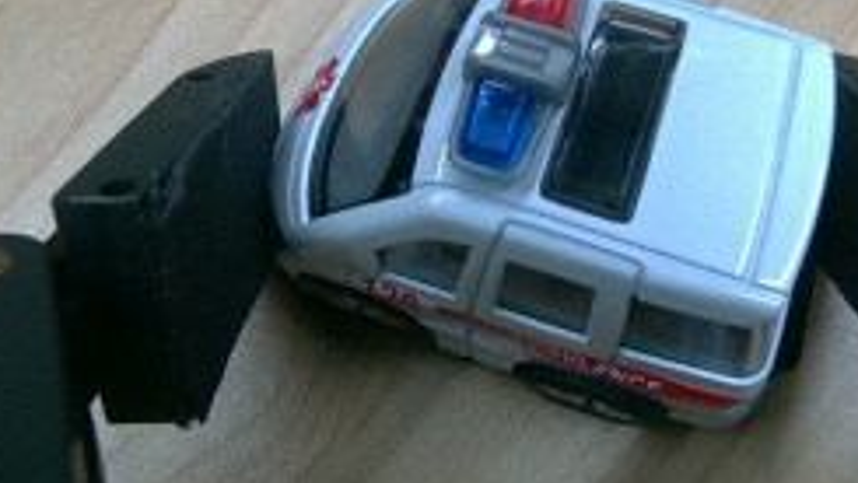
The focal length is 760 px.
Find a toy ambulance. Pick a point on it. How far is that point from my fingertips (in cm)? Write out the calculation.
Where the fingertips would meet: pixel (527, 100), depth ≈ 10.8 cm
Toy ambulance: pixel (558, 187), depth ≈ 7.7 cm
Forward = object depth - fingertip depth = 7.7 - 10.8 = -3.1 cm
Right of the fingertips ≈ 0.2 cm
Down from the fingertips ≈ 1.0 cm
Distance = √(forward² + right² + down²) = √((-3.1)² + 0.2² + 1.0²) = 3.3 cm
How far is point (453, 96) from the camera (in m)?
0.080
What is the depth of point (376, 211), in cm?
7.9
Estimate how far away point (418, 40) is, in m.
0.091
